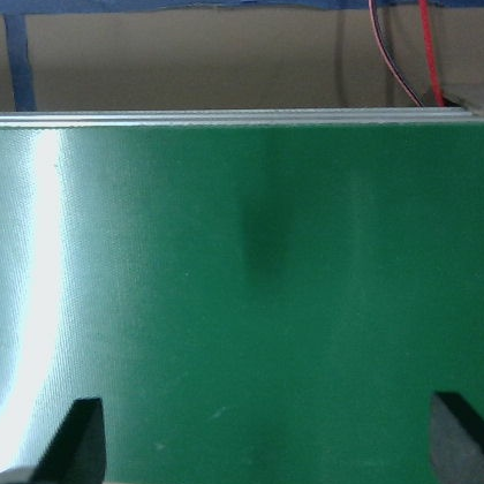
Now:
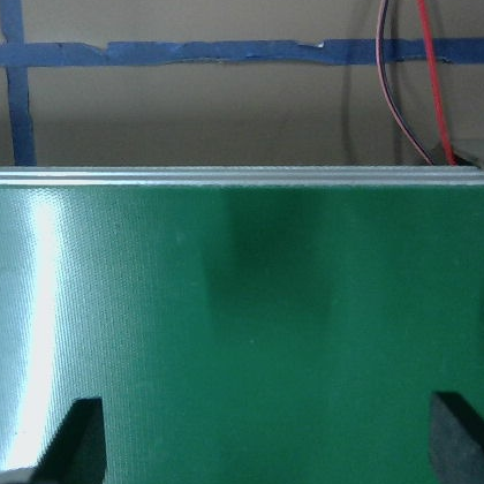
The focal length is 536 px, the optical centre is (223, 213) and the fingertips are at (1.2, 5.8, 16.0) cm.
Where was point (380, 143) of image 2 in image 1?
[373, 89]
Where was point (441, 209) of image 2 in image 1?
[432, 149]
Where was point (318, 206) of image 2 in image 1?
[310, 147]
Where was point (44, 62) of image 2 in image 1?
[41, 10]
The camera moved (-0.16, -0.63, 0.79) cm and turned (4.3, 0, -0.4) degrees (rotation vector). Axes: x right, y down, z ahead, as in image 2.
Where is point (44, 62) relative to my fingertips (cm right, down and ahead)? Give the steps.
Same point in image 1: (41, 10)
Lens distortion: small
With the camera's turn undone = (41, 10) rotated by (-4.3, 0, 0.4) degrees = (47, 54)
Shift in y = 54 - 62 = -8 px, too small to triangulate
Depth: about 23.0 cm
Right of the camera = (x - centre x) * depth / focal length = (44 - 223) * 23.0 / 536 = -7.7 cm
Down from the camera = (y - centre y) * depth / focal length = (62 - 213) * 23.0 / 536 = -6.5 cm
From the fingertips = (right, down, depth) - fingertips = (-7.7, -6.5, 23.0) - (1.2, 5.8, 16.0) = (-8.9, -12.3, 7.0) cm
Between the fingers? no
